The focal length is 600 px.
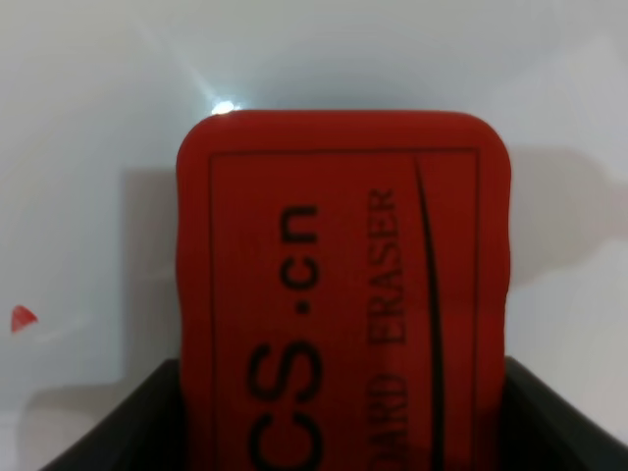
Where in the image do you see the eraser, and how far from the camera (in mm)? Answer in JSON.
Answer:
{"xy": [344, 284], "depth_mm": 90}

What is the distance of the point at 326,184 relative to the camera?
0.088 meters

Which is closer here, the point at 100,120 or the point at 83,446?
the point at 83,446

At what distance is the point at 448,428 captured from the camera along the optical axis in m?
0.093

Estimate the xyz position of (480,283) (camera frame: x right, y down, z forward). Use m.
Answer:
(0.025, 0.008, 0.091)

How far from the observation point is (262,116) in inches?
3.51

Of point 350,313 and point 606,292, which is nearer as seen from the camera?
point 350,313

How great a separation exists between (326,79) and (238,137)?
3.2 centimetres

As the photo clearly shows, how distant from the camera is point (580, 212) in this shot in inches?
4.80

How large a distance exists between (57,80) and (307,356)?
67 millimetres

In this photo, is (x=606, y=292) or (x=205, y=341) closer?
(x=205, y=341)

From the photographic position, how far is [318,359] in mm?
91

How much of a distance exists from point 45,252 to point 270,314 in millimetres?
50

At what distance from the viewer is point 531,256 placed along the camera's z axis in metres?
0.122

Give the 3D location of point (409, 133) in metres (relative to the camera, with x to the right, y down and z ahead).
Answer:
(0.014, -0.015, 0.088)

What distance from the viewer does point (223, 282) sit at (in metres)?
0.089

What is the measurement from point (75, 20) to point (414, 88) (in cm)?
6.3

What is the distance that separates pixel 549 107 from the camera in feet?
0.386
